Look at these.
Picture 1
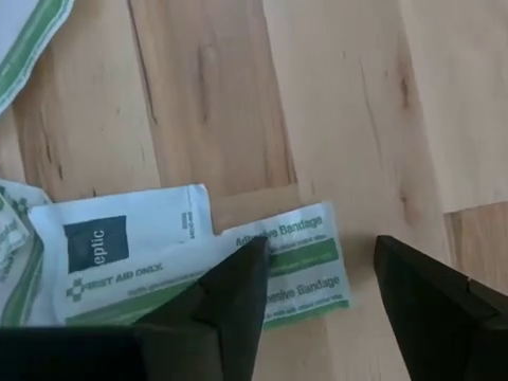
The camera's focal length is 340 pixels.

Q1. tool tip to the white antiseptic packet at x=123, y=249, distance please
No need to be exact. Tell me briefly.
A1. Something like 6 centimeters.

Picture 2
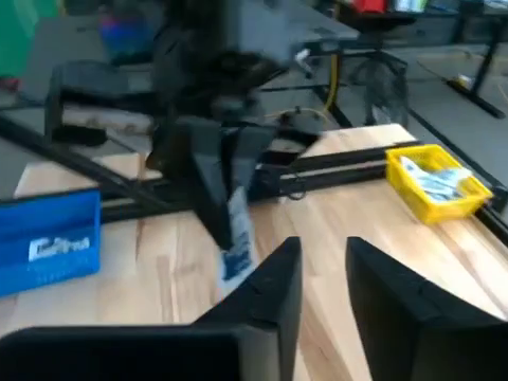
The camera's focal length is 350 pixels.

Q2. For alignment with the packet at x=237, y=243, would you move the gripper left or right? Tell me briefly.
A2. Left, that's it.

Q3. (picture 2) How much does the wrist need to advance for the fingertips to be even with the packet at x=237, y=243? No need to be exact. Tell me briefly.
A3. 8 centimeters in the pointing direction.

